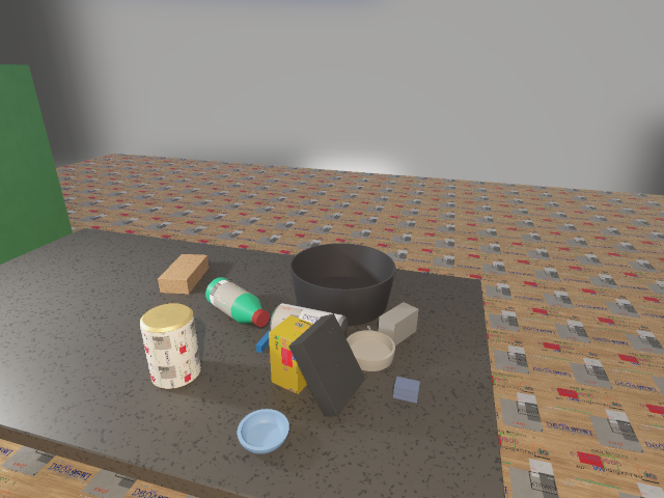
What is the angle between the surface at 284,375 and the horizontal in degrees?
90
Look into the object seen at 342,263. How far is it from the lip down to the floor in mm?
77
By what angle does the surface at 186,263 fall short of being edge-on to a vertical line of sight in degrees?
90
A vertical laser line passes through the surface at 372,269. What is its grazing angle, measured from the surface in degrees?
8
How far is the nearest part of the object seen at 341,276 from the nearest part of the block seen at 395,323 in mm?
36
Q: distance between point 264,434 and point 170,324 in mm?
201
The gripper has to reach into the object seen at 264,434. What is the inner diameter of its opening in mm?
57
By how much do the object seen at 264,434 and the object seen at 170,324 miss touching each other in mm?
128
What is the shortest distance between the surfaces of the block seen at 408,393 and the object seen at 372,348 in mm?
41
